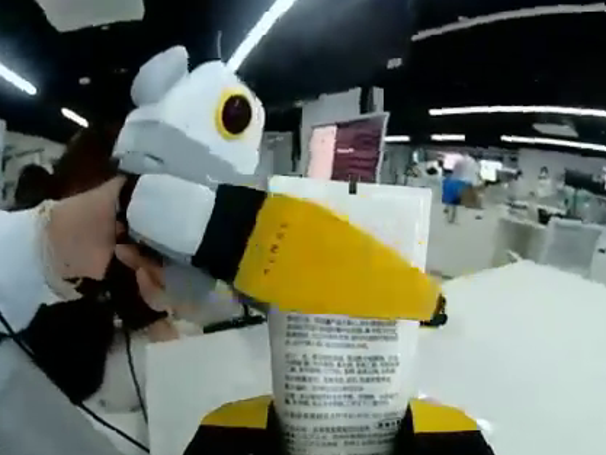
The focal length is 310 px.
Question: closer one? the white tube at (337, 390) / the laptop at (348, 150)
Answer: the white tube

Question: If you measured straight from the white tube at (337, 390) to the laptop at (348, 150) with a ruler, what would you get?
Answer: roughly 65.7cm

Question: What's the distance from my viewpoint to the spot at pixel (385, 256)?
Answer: roughly 7.6cm

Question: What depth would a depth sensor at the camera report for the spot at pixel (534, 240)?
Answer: roughly 203.1cm

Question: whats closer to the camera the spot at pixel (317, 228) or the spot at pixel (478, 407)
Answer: the spot at pixel (317, 228)

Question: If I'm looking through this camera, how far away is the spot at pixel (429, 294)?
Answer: roughly 7.5cm

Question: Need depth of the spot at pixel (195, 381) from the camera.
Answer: roughly 35.6cm

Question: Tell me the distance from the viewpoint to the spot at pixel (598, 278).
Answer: roughly 134.8cm

